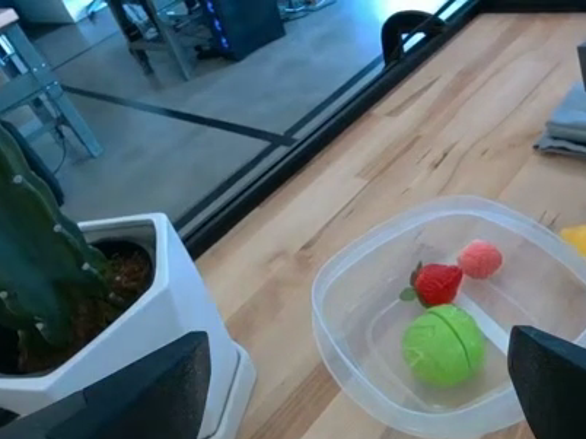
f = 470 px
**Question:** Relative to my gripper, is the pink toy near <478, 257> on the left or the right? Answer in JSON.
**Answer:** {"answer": "right"}

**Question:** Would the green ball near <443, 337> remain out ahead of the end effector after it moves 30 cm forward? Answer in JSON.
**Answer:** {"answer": false}

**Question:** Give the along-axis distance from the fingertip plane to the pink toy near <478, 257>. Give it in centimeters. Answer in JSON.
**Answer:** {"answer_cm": 24.5}

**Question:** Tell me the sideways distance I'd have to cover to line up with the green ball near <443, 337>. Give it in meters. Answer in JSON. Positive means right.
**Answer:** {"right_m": 0.070}

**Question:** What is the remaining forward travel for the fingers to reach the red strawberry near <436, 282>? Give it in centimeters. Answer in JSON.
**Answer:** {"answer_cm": 22.4}

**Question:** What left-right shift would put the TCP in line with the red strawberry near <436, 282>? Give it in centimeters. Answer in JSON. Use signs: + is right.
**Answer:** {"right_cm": 7.9}

